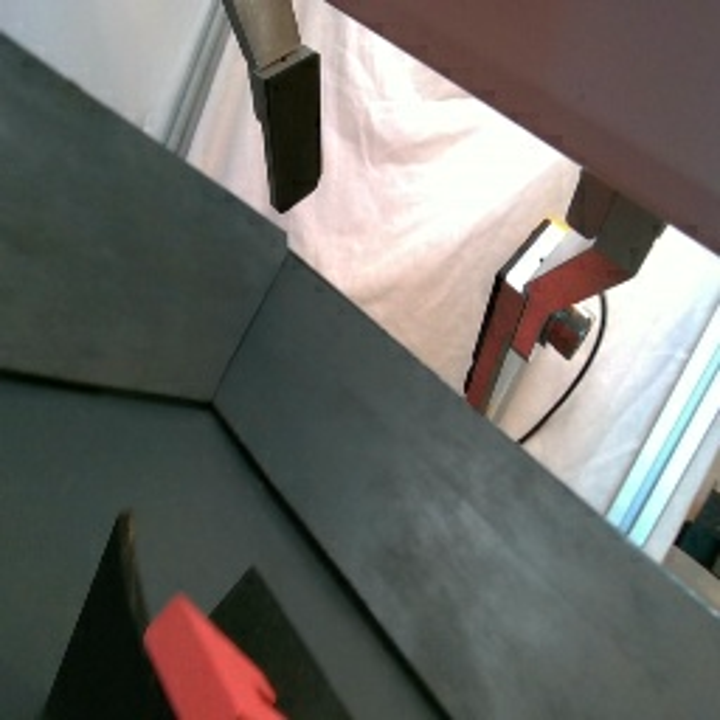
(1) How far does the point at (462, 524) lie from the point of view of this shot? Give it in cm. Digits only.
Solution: 39.7
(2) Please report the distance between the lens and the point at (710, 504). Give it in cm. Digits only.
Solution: 314.7
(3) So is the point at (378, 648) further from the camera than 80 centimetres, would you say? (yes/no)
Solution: no
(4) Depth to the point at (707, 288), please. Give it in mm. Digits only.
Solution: 465
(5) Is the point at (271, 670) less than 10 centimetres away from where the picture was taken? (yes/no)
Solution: no
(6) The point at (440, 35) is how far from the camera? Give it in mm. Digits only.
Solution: 85
